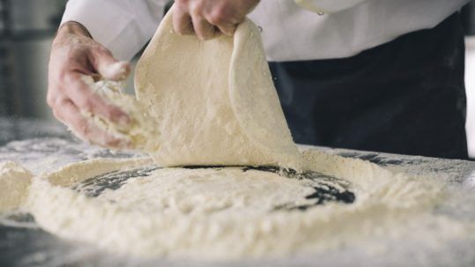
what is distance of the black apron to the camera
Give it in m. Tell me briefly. It's 1.26 m away.
